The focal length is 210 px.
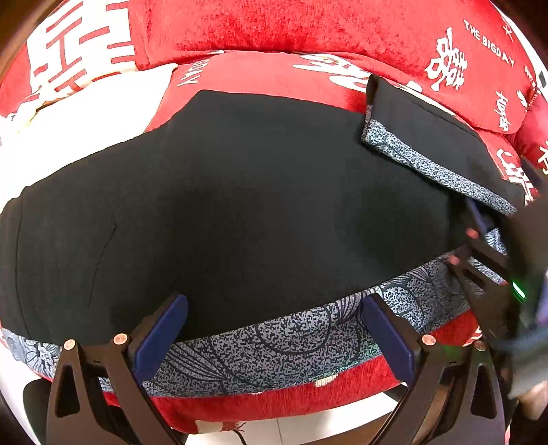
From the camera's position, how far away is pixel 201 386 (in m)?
0.089

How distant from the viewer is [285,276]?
110mm

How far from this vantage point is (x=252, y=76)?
224 mm

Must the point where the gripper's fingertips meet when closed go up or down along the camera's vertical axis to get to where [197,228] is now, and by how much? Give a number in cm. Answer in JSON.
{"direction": "up", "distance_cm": 3.8}

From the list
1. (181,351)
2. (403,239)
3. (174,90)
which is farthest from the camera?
(174,90)

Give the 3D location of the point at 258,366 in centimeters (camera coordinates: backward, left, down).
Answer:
(-9.4, 0.9, 6.9)

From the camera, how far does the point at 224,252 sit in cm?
11.3

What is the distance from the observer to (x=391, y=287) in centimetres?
11.0

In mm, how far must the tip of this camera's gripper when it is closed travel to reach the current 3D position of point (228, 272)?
36

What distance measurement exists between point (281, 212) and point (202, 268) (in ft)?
0.181

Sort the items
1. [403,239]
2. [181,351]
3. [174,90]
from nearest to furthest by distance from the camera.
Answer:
[181,351] → [403,239] → [174,90]

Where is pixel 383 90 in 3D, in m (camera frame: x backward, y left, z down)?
(-0.154, -0.107, -0.143)

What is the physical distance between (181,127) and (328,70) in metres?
0.273

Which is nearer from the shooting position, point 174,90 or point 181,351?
point 181,351

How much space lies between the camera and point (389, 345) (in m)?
0.072

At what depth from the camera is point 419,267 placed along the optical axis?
0.115 metres

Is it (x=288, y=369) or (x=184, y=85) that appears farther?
(x=184, y=85)

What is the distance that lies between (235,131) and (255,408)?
194 mm

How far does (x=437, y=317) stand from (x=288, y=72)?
0.335 m

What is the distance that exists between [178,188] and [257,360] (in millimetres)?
112

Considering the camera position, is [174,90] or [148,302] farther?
[174,90]

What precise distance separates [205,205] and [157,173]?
0.156 feet

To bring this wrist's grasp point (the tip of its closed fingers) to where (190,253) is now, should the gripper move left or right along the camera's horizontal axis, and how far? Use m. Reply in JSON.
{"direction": "left", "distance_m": 0.047}

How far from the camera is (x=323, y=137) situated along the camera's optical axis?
146mm

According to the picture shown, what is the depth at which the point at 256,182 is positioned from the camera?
0.128 metres

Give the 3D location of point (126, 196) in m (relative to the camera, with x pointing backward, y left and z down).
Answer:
(-0.119, 0.105, -0.026)

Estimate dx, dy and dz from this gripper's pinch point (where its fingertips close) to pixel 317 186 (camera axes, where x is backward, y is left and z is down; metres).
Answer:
(0.000, -0.027, -0.066)
